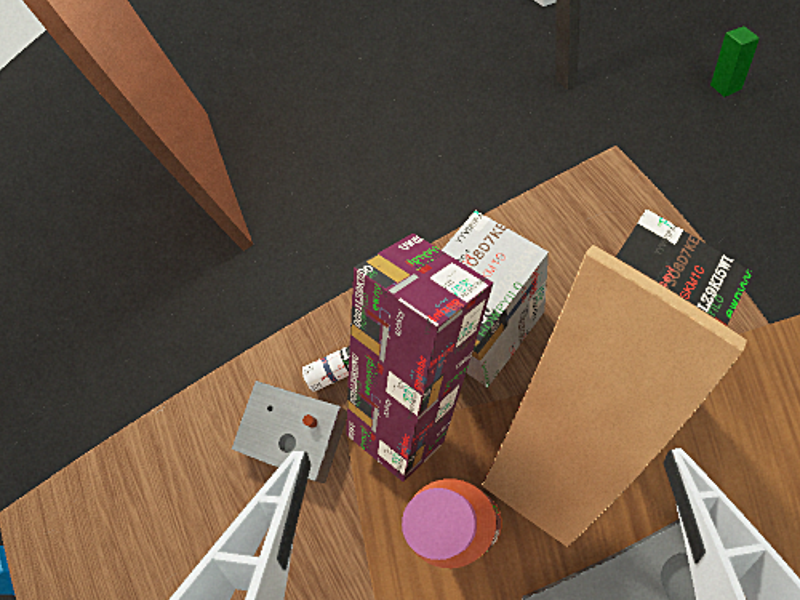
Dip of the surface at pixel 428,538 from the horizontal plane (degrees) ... 0
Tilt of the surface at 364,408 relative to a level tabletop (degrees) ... 61
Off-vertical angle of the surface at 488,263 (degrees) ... 90
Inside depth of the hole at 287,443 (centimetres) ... 0.9
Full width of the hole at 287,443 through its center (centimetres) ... 1.3
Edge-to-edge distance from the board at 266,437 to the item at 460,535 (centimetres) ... 7.5
